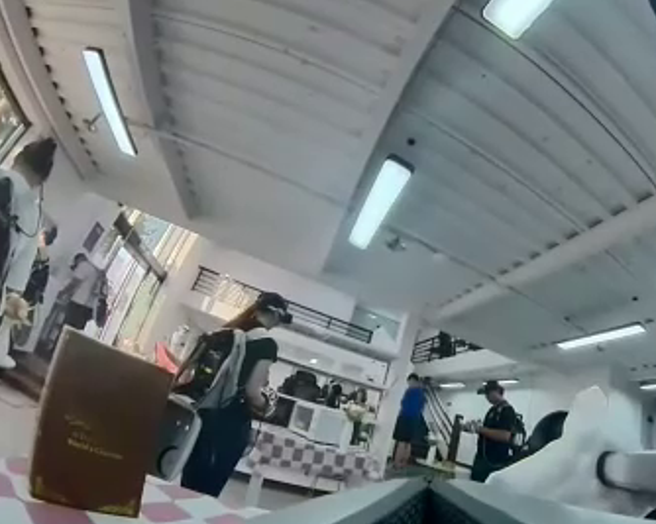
point (607, 277) range from camera:
2.19 m
sensor-to-point (376, 446) distance:
3.38 m
point (270, 218) camera depth:
3.82 m
